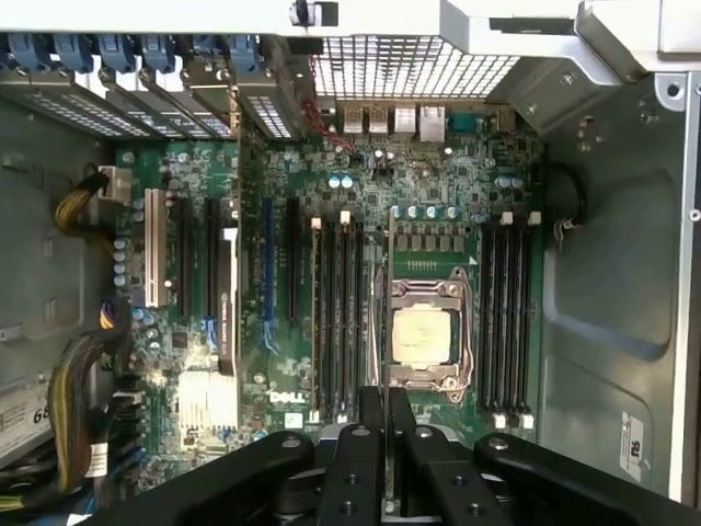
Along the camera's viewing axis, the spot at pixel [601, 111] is 218 millimeters out.
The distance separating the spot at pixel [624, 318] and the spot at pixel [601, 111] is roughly 107 millimeters.
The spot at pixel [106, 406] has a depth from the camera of 311 millimeters.
